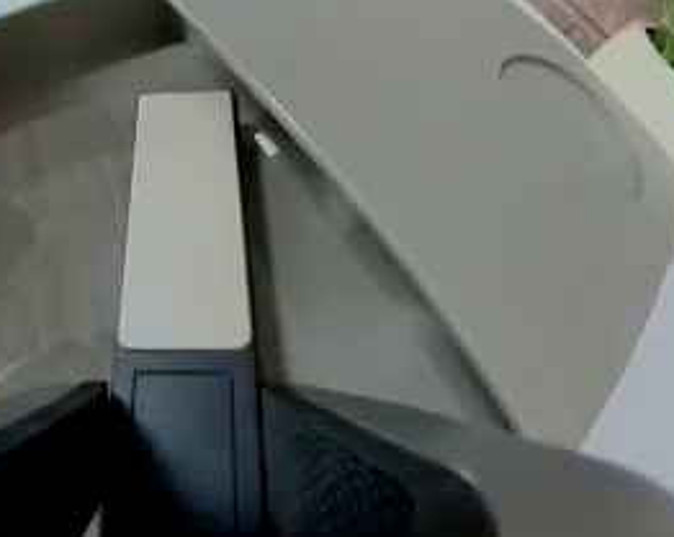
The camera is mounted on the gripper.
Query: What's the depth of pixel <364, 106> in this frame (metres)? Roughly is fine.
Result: 0.12 metres
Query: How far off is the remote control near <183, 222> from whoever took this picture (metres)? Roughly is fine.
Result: 0.11 metres
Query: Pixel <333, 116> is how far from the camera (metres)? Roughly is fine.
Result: 0.12 metres
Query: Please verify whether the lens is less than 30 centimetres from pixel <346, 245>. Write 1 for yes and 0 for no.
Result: 1
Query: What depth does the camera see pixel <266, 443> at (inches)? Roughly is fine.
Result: 4 inches
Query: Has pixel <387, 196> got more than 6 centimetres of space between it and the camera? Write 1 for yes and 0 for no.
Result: 1
